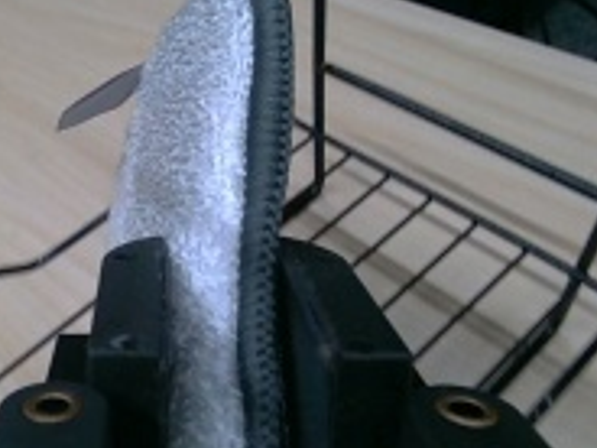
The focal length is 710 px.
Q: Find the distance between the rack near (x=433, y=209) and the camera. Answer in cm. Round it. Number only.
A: 30
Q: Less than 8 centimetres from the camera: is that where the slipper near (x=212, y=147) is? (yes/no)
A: No.
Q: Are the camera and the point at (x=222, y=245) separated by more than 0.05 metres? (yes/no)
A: Yes.
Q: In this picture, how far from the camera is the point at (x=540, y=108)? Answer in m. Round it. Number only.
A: 0.34
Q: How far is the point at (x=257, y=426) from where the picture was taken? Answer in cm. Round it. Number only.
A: 8
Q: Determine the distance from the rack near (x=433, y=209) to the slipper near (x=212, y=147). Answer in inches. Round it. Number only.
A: 8
